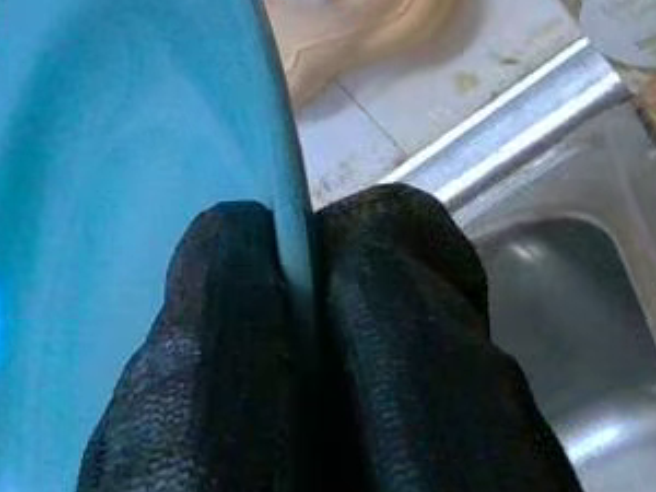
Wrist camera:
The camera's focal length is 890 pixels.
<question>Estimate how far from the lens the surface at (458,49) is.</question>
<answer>21.3 in</answer>
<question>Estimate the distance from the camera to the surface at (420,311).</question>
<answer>2.9 in</answer>
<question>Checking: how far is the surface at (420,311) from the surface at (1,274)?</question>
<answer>7.0 in</answer>
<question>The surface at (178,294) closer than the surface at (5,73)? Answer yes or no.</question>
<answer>yes</answer>
